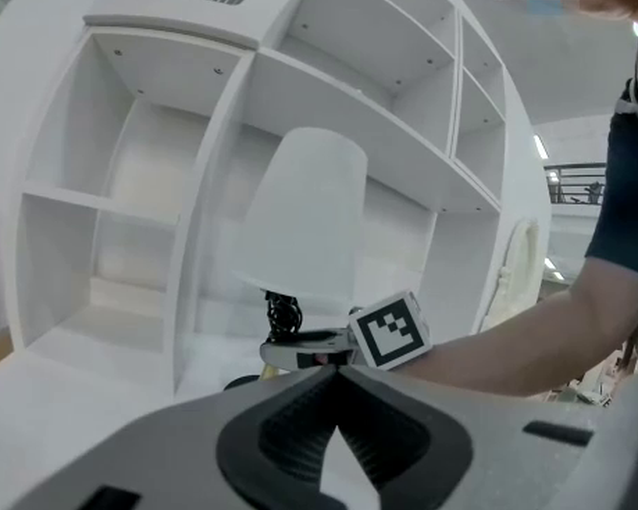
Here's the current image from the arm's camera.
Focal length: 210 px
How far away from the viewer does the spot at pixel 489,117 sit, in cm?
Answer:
~49.2 centimetres
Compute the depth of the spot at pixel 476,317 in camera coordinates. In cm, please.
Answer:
~49.8 centimetres
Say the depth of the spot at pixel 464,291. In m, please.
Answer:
~0.547 metres
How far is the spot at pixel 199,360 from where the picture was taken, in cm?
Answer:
~34.2 centimetres
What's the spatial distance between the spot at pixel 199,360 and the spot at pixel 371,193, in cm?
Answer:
~60.0 centimetres
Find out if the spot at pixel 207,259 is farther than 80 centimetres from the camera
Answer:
nope
